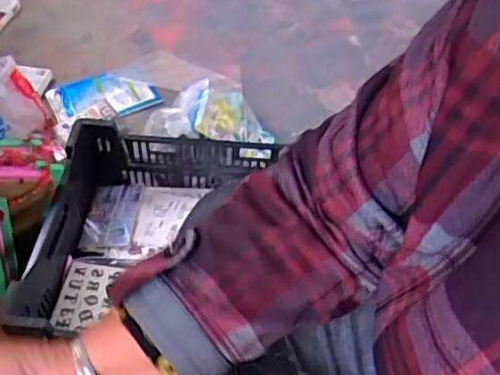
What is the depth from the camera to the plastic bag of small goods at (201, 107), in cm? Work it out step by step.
Opposite edges: (144, 130), (274, 139)
Physical size across the line of sight ≈ 23.4 cm
Size in the image = √((274 − 144)² + (139 − 130)²) = 130 px
Focal length ≈ 590 px
Distance from the camera = focal length × physical size ÷ size in the image = 590 × 23.4 ÷ 130 = 106.2 cm
